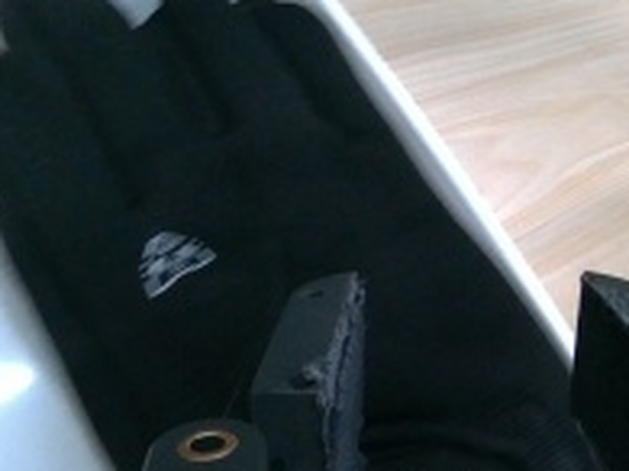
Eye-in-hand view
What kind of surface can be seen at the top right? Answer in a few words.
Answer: A light wood-grain surface
For this image, determine the depth of the black glove at (214, 269). I need it in inches. Roughly is fine.
Answer: 6
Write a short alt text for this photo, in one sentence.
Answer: A black glove with a small pale logo lies in a white tray, seen past dark gripper fingers.
What distance is the point at (453, 79) from the camera at? I need it in inches. Roughly is fine.
Answer: 14
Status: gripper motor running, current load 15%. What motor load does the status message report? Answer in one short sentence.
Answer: The reported motor load is 15%.
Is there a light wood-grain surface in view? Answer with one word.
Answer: Yes
